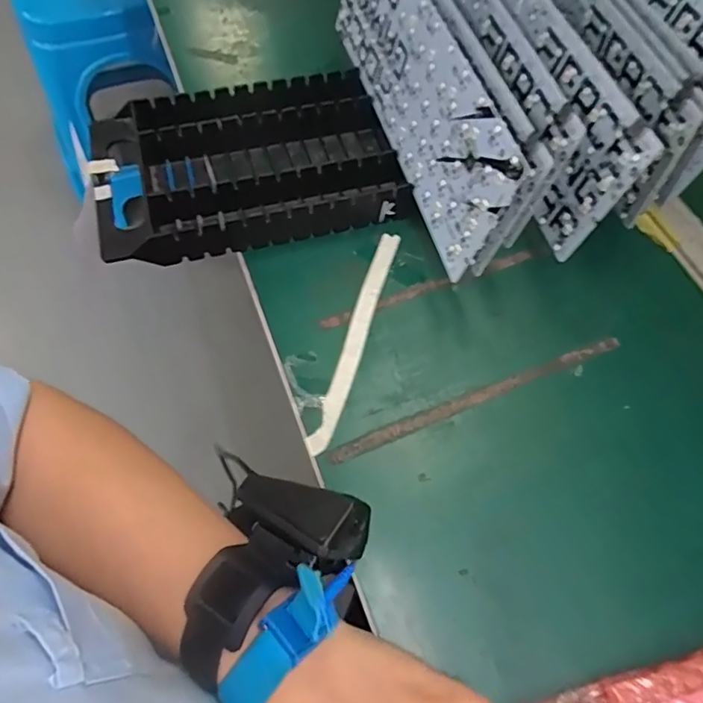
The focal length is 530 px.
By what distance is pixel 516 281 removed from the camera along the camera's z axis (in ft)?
1.225

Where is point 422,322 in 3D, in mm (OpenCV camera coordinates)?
(49, -20, 368)

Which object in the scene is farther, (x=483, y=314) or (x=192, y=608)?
(x=483, y=314)

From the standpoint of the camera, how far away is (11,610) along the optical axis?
174 millimetres

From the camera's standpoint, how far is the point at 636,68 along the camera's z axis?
325 millimetres

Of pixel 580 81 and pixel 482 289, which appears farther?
pixel 482 289

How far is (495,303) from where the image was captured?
37.1cm

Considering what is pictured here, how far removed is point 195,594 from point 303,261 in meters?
0.225

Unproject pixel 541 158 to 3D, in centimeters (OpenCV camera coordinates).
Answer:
(9.8, -9.9, 27.6)

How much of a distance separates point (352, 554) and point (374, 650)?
0.042 meters

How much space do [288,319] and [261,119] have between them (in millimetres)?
164

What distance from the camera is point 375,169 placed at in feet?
1.288

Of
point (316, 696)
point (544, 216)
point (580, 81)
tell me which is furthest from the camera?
point (544, 216)

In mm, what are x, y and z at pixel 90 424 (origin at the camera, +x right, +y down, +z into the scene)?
(-148, 41, 304)

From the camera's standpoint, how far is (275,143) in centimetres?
42.6

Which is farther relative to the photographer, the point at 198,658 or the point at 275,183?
the point at 275,183

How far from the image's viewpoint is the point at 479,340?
370 mm

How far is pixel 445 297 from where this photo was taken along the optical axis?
0.372 m

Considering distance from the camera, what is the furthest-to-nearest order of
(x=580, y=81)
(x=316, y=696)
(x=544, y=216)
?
(x=544, y=216) > (x=580, y=81) > (x=316, y=696)

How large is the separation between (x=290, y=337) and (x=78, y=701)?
0.732ft

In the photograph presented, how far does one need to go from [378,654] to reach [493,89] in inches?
11.85

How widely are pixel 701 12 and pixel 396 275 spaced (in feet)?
0.843

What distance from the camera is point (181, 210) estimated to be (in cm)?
37.8
